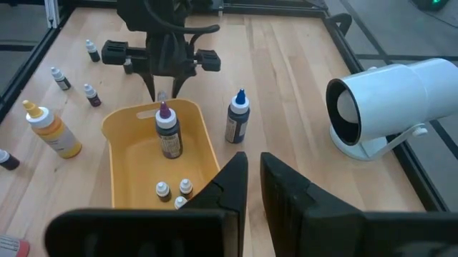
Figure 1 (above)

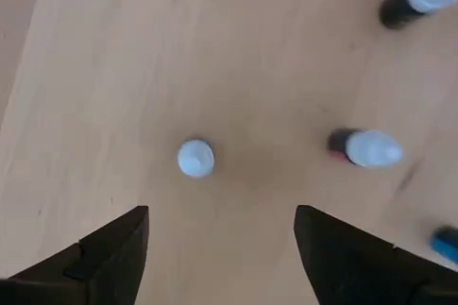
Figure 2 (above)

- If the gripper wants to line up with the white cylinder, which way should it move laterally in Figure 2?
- Right.
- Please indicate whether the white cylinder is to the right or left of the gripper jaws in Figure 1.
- Right.
